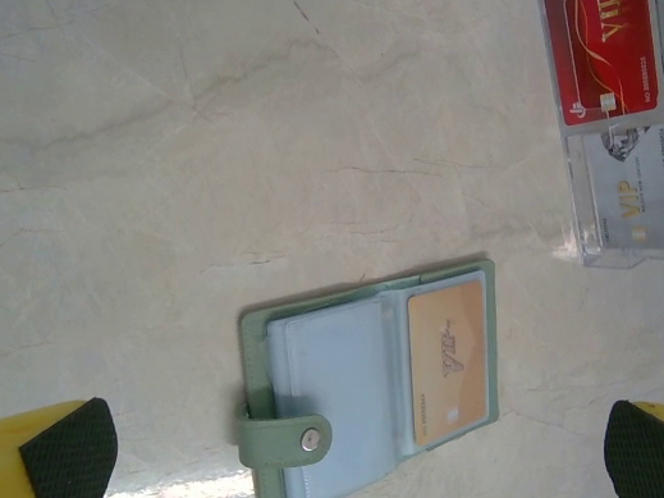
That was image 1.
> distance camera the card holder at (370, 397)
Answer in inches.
10.0
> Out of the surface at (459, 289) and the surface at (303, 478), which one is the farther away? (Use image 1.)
surface at (459, 289)
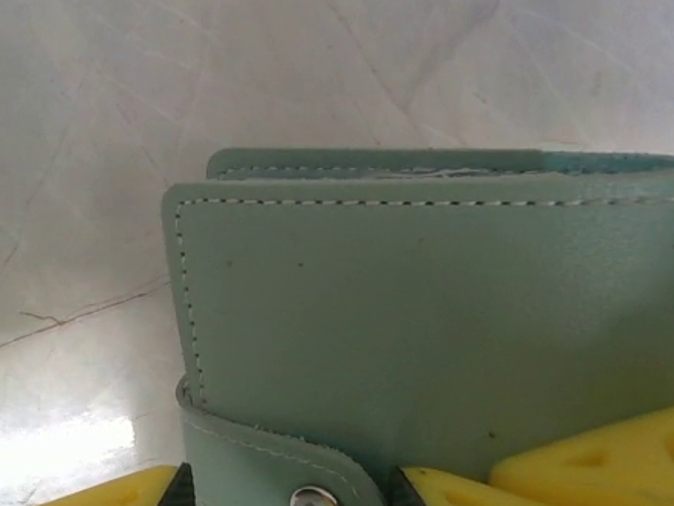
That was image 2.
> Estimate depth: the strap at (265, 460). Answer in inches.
3.6
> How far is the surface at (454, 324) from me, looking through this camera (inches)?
3.2
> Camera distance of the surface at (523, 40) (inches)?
6.5
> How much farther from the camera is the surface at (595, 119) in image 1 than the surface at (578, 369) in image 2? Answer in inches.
9.3
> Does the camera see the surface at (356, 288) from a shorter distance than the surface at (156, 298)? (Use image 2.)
Yep
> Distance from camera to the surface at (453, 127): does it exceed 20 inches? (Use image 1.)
Nope
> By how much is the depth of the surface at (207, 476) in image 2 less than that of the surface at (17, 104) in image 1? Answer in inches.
3.0
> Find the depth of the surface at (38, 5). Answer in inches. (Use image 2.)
4.0
